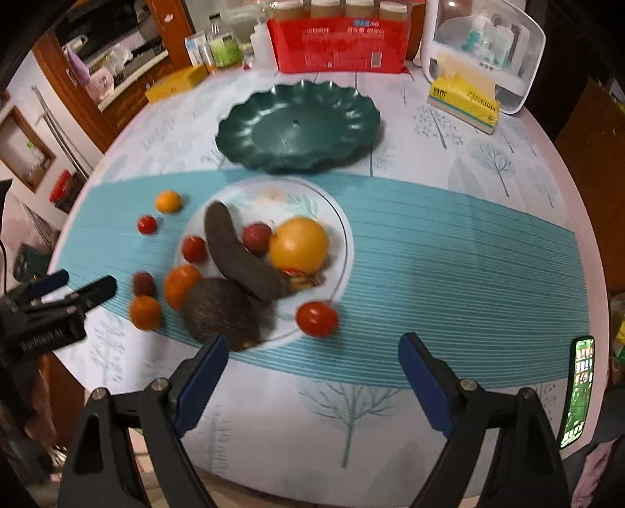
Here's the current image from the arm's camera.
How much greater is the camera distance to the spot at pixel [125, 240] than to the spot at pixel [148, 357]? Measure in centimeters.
6.4
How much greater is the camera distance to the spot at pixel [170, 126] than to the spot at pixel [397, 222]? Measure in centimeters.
13.4
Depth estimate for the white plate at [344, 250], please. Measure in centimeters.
23.7
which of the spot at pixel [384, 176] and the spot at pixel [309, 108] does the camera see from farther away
spot at pixel [309, 108]
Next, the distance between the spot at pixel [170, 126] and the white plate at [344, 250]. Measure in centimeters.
46.6
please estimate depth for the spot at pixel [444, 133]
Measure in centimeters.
29.5
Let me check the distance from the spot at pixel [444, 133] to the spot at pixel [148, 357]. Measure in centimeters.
51.6
